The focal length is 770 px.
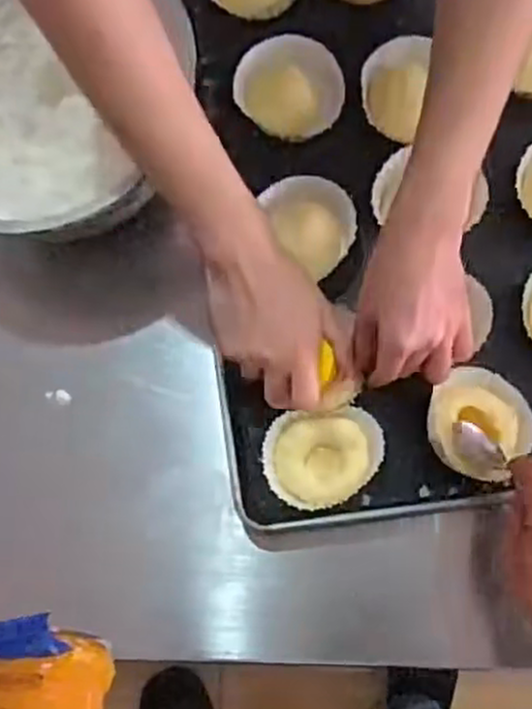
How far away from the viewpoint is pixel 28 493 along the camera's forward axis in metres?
0.79

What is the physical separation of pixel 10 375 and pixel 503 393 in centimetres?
47.8

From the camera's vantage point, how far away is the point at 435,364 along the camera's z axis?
609mm

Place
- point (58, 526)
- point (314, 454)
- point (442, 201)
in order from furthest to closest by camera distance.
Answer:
point (58, 526) > point (314, 454) > point (442, 201)

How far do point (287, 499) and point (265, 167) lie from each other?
12.31 inches

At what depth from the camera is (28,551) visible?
81.5 centimetres

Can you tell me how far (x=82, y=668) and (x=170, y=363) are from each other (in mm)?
432

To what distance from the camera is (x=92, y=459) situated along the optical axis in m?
0.76

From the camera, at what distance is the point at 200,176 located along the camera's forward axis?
1.920 feet

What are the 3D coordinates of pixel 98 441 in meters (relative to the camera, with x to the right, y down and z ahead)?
(-0.163, 0.086, 0.758)

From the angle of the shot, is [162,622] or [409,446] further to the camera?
[162,622]

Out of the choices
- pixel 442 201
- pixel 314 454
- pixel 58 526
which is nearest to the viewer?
pixel 442 201

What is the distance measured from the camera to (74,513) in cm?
78.4

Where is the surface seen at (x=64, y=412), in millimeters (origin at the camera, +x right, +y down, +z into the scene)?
(-198, 59, 772)

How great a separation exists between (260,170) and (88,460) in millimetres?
323

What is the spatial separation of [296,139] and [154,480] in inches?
13.93

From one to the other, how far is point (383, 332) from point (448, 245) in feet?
0.27

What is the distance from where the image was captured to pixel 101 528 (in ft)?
2.57

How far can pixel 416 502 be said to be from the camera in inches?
25.90

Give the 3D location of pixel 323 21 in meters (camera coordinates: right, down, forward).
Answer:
(0.056, -0.309, 0.770)

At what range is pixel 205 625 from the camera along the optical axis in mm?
788

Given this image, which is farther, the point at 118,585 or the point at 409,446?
the point at 118,585
